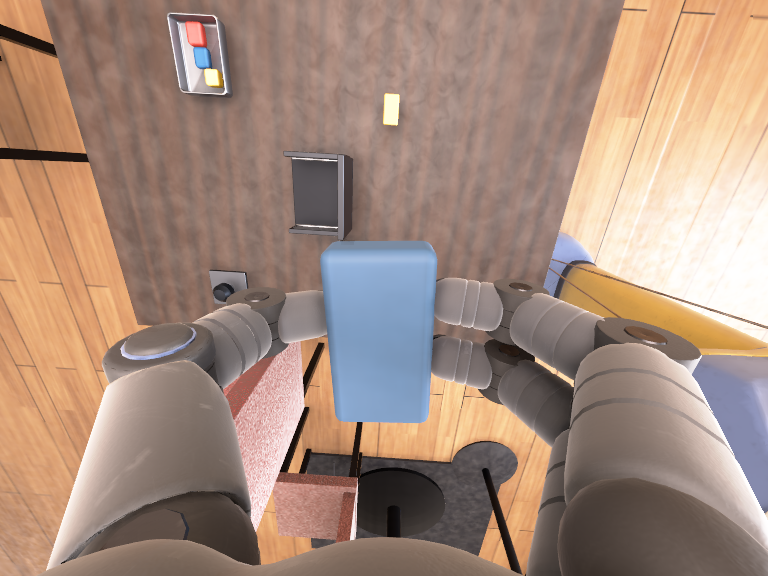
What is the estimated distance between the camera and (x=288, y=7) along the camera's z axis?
0.51 metres

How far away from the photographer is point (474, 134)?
57.8 centimetres

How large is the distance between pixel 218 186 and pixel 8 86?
156.1 centimetres

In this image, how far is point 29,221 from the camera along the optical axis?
1.47 meters

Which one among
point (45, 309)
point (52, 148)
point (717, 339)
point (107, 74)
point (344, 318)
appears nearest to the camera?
point (344, 318)

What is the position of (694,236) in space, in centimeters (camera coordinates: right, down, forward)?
(150.8, -25.0, 138.3)

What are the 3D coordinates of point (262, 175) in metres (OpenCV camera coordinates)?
(-0.265, -0.245, 0.620)

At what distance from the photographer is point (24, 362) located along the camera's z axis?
5.931 ft

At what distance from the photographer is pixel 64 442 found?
2.07 m

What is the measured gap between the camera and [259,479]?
82.8 cm

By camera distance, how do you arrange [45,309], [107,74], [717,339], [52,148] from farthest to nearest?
[45,309]
[52,148]
[717,339]
[107,74]

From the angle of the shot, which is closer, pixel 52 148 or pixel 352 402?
pixel 352 402

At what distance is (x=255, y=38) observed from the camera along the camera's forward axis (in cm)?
53.2

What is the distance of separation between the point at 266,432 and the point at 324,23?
1.01 m

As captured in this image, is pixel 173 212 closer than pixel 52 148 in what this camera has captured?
Yes

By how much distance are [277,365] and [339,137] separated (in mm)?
693

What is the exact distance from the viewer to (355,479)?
4.684ft

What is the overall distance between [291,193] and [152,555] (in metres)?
0.67

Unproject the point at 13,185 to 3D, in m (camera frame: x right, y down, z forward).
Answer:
(-1.825, -0.505, 1.403)

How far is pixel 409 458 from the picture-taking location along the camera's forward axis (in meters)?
2.01

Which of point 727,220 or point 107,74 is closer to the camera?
point 107,74

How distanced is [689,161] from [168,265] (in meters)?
2.04

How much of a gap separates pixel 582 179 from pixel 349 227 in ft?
4.13
